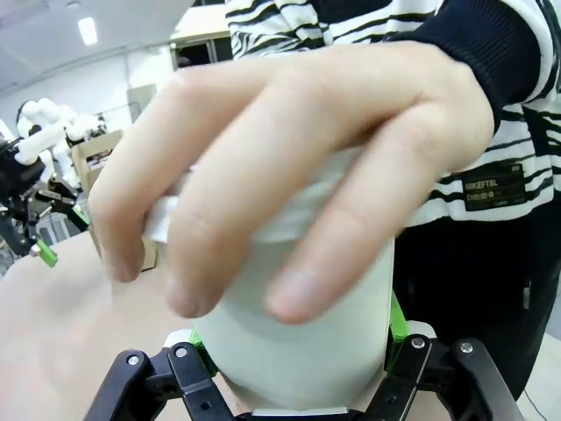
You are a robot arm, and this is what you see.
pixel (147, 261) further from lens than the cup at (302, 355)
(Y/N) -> Y
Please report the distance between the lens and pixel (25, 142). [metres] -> 0.290
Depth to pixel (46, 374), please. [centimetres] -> 27.6
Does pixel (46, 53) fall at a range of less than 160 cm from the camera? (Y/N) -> N
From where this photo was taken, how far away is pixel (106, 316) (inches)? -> 15.0
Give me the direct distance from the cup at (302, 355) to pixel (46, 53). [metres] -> 5.489
